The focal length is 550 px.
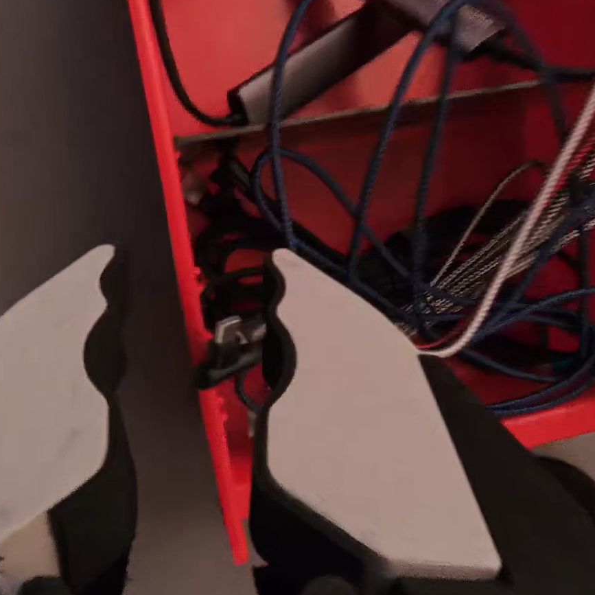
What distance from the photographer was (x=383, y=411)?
0.282ft

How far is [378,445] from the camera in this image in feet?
0.264

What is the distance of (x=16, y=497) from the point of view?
0.213 feet

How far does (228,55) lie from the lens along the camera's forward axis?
0.254 metres

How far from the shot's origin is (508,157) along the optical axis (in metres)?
0.304

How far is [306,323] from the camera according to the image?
10.2 cm

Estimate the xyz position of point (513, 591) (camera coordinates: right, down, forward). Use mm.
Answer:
(23, 32, 65)

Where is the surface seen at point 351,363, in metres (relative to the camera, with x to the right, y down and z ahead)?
(0.008, 0.011, 0.094)

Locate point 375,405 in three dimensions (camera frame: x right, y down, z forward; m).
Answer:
(0.011, 0.016, 0.087)

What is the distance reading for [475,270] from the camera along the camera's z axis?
10.03 inches

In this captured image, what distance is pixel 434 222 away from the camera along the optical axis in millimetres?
283

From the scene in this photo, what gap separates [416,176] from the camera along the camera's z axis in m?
0.290
